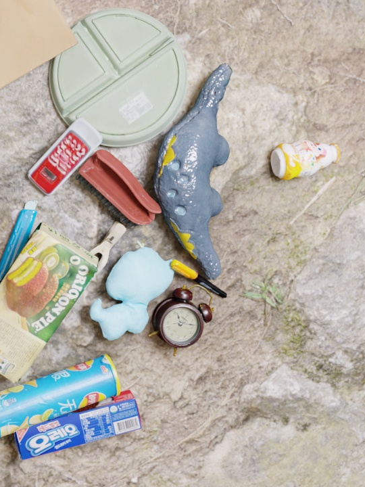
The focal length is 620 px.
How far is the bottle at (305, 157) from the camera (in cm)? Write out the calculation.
Edges: (270, 163), (339, 154)
Actual size across the line of sight ≈ 11.9 cm
Apparent size = sqrt((339 - 270)^2 + (163 - 154)^2) = 70 px
Depth = focal length * actual size / apparent size = 620 * 11.9 / 70 = 105.4 cm
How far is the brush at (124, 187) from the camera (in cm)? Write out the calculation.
Edges: (88, 158), (153, 220)
Actual size across the line of sight ≈ 14.5 cm
Apparent size = sqrt((153 - 88)^2 + (220 - 158)^2) = 90 px
Depth = focal length * actual size / apparent size = 620 * 14.5 / 90 = 99.9 cm
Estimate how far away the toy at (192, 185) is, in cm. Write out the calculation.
Edges: (224, 63), (209, 279)
Actual size across the line of sight ≈ 35.3 cm
Apparent size = sqrt((224 - 209)^2 + (279 - 63)^2) = 217 px
Depth = focal length * actual size / apparent size = 620 * 35.3 / 217 = 100.9 cm
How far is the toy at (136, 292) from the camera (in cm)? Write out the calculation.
Edges: (156, 251), (104, 338)
Actual size across the line of sight ≈ 16.8 cm
Apparent size = sqrt((156 - 104)^2 + (338 - 251)^2) = 101 px
Depth = focal length * actual size / apparent size = 620 * 16.8 / 101 = 103.1 cm
